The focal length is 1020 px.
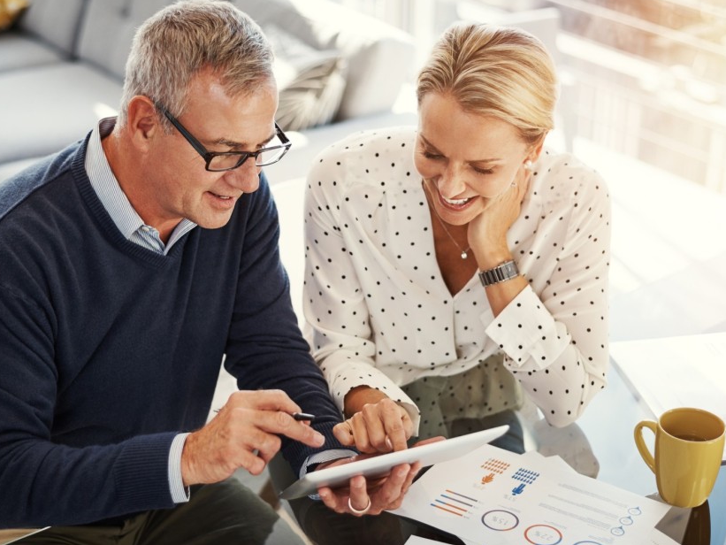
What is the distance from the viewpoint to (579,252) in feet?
4.92

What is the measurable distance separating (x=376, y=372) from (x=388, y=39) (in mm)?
1572

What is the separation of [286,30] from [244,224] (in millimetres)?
1635

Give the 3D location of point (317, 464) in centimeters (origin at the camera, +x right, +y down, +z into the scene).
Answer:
(-6, 26, 135)

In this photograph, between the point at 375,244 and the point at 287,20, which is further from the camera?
the point at 287,20

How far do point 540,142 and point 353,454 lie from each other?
0.50 metres

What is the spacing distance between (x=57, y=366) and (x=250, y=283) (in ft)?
1.04

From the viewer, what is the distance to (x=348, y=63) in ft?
9.44

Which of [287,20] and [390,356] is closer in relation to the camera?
[390,356]

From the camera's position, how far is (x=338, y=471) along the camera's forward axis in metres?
1.10

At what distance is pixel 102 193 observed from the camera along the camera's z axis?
1318 millimetres

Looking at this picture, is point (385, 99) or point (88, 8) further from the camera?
point (88, 8)

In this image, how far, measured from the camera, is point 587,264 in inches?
58.9

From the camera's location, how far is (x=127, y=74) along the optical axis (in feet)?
4.31

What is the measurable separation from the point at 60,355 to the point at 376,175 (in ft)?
1.78

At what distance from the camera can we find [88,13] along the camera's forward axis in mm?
3609

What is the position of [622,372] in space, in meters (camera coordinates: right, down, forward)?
(0.38, 0.15, 1.54)

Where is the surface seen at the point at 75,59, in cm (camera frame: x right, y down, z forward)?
(-107, -79, 375)

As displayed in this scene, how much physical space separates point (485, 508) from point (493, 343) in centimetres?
40

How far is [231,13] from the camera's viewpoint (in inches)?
50.5

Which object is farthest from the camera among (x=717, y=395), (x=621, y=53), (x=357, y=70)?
(x=621, y=53)

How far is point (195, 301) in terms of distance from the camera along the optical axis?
146cm

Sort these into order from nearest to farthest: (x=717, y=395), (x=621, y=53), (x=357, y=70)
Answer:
(x=717, y=395) → (x=357, y=70) → (x=621, y=53)
